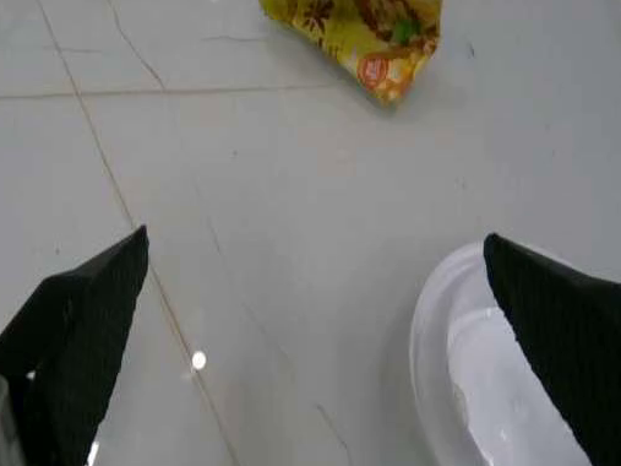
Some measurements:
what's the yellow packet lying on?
the shiny white tiled surface
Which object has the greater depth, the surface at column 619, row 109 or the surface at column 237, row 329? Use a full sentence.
Of the surface at column 619, row 109 and the surface at column 237, row 329, the camera is farther from the surface at column 619, row 109.
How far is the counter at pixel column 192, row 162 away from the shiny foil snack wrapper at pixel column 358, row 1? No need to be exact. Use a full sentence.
The distance of the counter at pixel column 192, row 162 from the shiny foil snack wrapper at pixel column 358, row 1 is about 12 centimetres.
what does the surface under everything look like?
it's a glossy, pale surface with thin brownish lines running across it.
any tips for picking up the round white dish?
grip it gently by the rim and keep it level
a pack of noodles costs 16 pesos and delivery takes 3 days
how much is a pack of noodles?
16 pesos
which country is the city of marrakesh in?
marrakesh is in morocco.
